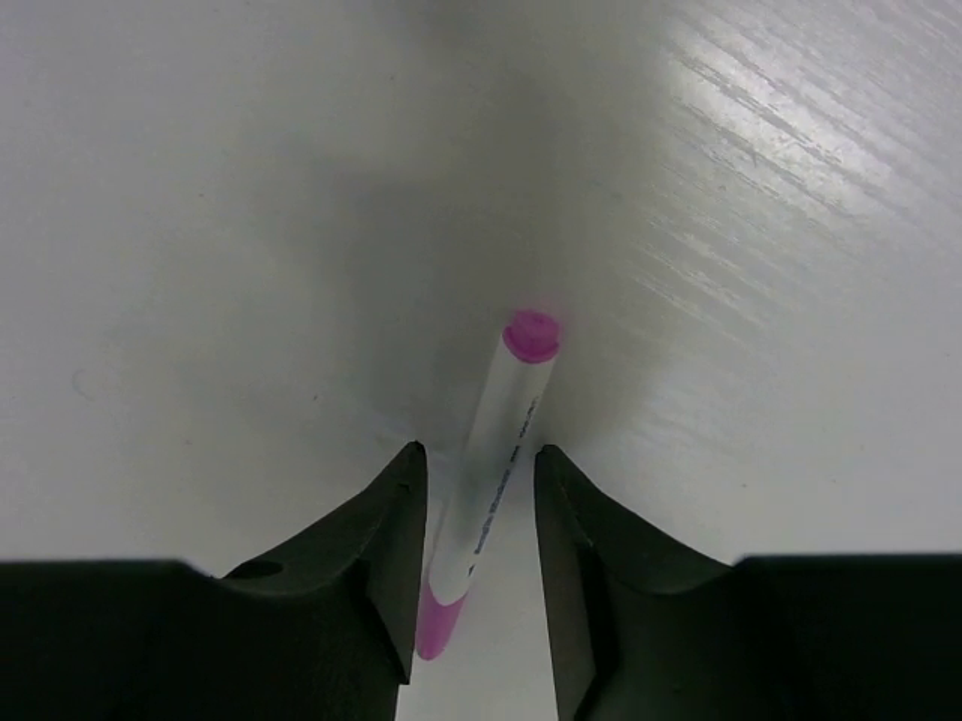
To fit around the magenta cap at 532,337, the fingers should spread 1.2 cm.
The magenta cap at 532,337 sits 12.7 cm from the camera.
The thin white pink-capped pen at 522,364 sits 12.9 cm from the camera.
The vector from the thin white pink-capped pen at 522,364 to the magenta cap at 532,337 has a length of 0.6 cm.
